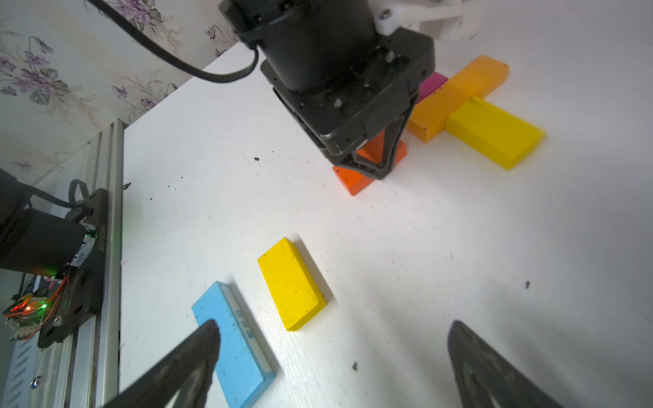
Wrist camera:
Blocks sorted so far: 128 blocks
Question: Identify the one closer to the camera: the surface at x=479, y=202 or the surface at x=577, y=54.
Answer: The surface at x=479, y=202.

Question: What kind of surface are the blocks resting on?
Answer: A white tabletop

Question: How far from the camera would you say the surface at x=533, y=31 is? (in centimetres)
Answer: Roughly 22.0 centimeters.

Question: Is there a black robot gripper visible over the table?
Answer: Yes, there is

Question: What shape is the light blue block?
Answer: A rectangular block

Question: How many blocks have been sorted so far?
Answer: 128 blocks

Question: distance camera the light blue block at x=230, y=339
(in centimetres)
Answer: Roughly 16.8 centimeters.

